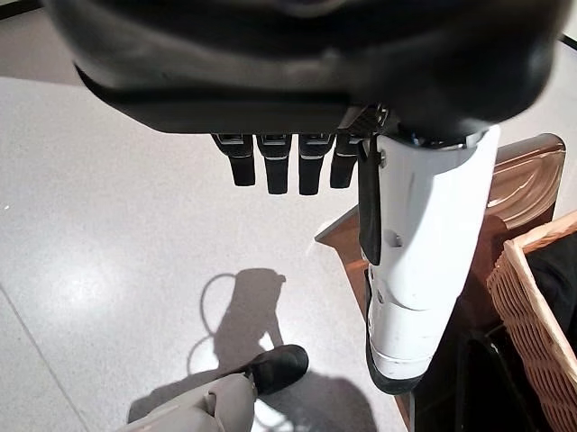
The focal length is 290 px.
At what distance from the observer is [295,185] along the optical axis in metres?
0.660

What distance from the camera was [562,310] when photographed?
0.245m

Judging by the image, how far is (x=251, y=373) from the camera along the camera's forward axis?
0.465 meters
